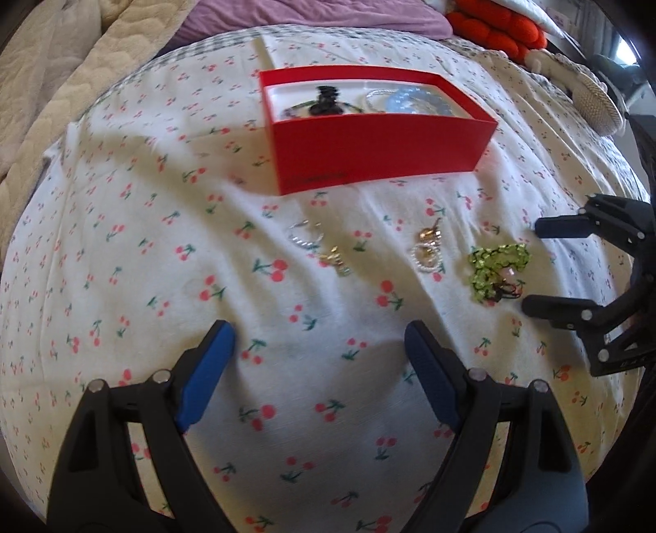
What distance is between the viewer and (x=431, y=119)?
0.13m

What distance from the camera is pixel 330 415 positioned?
0.10 metres

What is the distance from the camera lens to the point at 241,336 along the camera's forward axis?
0.11m

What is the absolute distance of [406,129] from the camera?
0.449 feet

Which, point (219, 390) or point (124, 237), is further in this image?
point (124, 237)

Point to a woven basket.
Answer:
[594, 102]

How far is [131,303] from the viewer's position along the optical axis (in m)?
0.12

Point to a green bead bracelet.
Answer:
[497,267]

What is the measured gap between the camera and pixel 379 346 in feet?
0.38

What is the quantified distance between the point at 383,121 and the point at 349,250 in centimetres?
8.0

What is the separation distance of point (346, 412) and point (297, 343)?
4.0 cm

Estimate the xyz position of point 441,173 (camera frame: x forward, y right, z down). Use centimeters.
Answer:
(17.7, 10.0, -6.8)

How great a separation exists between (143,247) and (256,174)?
94mm

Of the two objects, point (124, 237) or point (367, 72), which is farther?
point (367, 72)

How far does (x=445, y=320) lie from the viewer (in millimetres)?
121

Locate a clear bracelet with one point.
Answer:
[375,98]

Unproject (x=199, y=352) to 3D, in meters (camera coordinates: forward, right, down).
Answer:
(0.083, -0.044, 0.035)

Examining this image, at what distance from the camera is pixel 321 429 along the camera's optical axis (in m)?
0.09

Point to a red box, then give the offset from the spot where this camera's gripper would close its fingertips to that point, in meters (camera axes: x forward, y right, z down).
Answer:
(369,151), offset (0.017, 0.033, -0.103)

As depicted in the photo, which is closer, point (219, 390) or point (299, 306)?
point (219, 390)

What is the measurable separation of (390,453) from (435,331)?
0.07 meters
